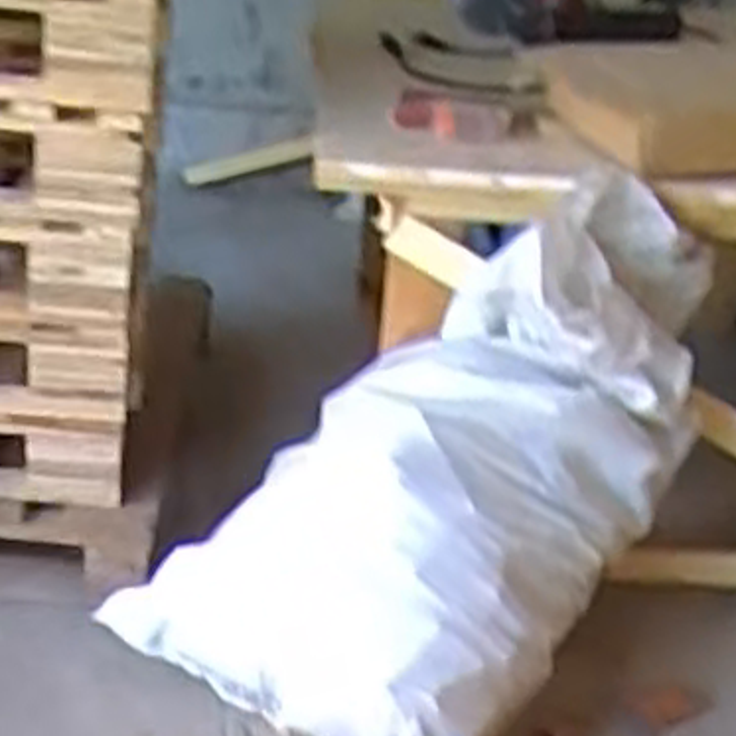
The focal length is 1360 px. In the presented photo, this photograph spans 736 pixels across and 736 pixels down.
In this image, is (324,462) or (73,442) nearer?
(324,462)

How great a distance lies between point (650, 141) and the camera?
1.772 m

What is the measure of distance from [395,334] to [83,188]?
449mm

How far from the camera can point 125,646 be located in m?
1.633

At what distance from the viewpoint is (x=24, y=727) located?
1559mm

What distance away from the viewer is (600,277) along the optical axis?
171.2cm

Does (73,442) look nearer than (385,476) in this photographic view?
No

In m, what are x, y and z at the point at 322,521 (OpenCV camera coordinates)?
(-0.051, 0.174, 1.529)

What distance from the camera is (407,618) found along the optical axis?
4.685ft

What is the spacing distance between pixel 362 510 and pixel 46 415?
508 millimetres

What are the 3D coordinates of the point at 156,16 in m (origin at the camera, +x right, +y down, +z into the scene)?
(-0.279, -0.464, 1.803)

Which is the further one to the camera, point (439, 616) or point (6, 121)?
point (6, 121)

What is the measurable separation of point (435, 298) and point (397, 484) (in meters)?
0.346

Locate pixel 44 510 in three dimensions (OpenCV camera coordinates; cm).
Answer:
(-44.0, 19.3, 183.1)

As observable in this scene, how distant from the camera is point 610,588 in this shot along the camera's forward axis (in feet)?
6.297

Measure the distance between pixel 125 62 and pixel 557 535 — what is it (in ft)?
2.681

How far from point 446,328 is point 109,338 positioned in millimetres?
442

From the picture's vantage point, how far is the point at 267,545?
1.550m

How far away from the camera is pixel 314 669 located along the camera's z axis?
4.857ft

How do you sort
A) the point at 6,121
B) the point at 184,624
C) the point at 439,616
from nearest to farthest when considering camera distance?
the point at 439,616 → the point at 184,624 → the point at 6,121

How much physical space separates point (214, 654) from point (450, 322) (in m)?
0.522

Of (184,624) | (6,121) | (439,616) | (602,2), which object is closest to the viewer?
(439,616)

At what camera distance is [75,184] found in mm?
1689
